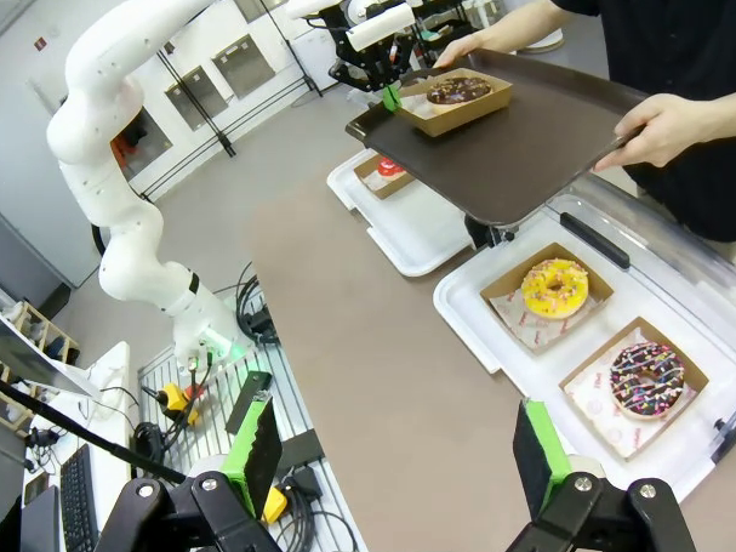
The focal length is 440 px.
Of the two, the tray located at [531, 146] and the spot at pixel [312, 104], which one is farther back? the spot at pixel [312, 104]
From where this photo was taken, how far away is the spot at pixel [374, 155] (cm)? around 98.2cm
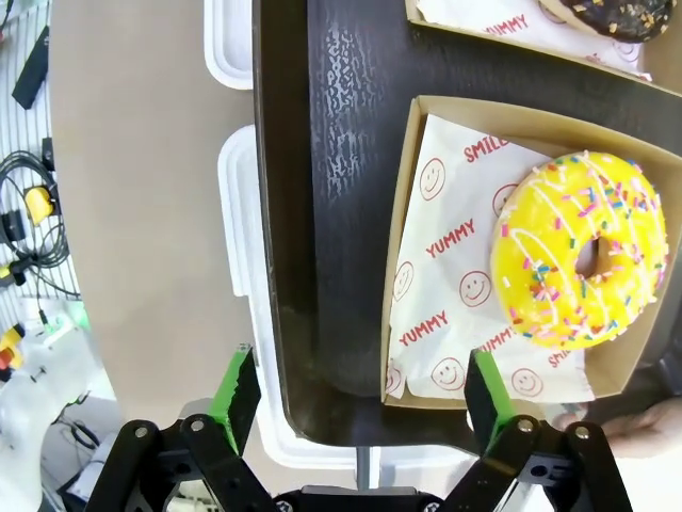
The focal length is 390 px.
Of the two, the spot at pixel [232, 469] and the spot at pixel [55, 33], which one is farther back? the spot at pixel [55, 33]
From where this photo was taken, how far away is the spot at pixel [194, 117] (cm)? around 37.6cm
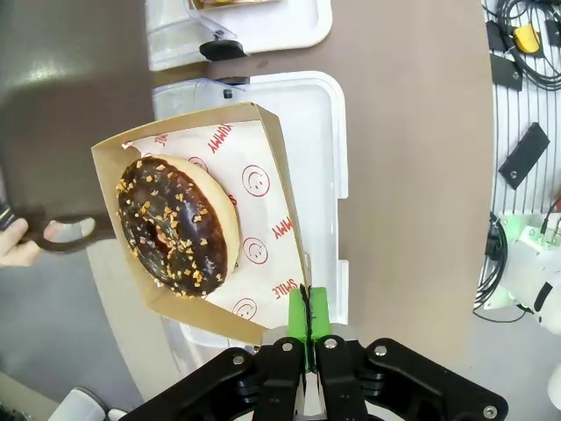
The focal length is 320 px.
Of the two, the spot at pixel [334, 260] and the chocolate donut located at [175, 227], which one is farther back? the spot at pixel [334, 260]
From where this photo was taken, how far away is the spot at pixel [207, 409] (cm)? around 8.4cm
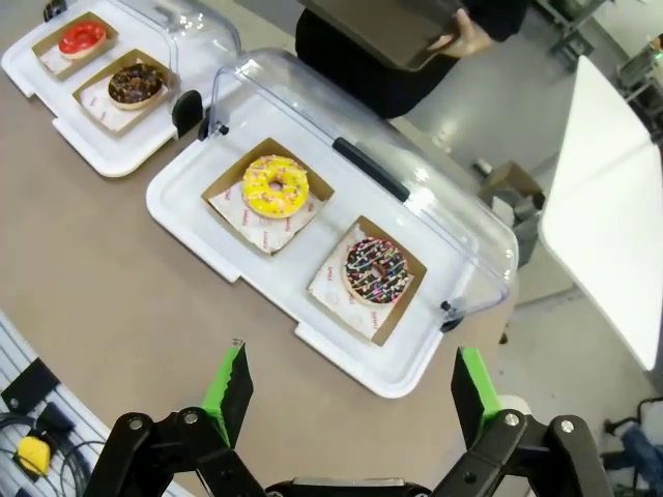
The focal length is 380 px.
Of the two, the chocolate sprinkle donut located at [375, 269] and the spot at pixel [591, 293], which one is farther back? the spot at pixel [591, 293]
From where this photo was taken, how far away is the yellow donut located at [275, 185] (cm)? around 53.5cm
